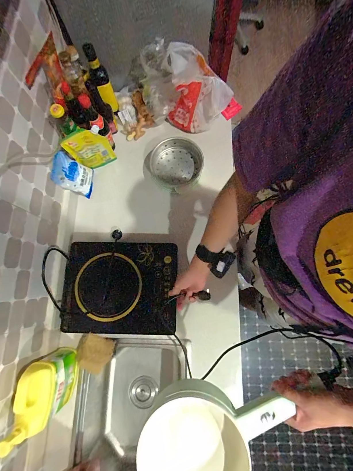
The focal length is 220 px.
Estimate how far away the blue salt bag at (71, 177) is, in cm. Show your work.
Edges: (51, 163), (92, 188)
Real size ≈ 16.2 cm
Size in pixels = √((92 − 51)² + (188 − 163)²) = 48 px
Distance from the camera = focal length × real size ÷ size in pixels = 220 × 16.2 ÷ 48 = 74.2 cm
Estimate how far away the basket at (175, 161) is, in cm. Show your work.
Edges: (175, 137), (175, 193)
Real size ≈ 20.1 cm
Size in pixels = 193 − 137 = 56 px
Distance from the camera = focal length × real size ÷ size in pixels = 220 × 20.1 ÷ 56 = 79.0 cm
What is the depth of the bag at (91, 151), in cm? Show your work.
Edges: (71, 157), (107, 138)
Real size ≈ 13.6 cm
Size in pixels = √((107 − 71)² + (157 − 138)²) = 41 px
Distance from the camera = focal length × real size ÷ size in pixels = 220 × 13.6 ÷ 41 = 73.0 cm
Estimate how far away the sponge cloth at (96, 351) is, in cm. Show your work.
Edges: (95, 334), (95, 374)
Real size ≈ 11.7 cm
Size in pixels = 374 − 334 = 40 px
Distance from the camera = focal length × real size ÷ size in pixels = 220 × 11.7 ÷ 40 = 64.3 cm
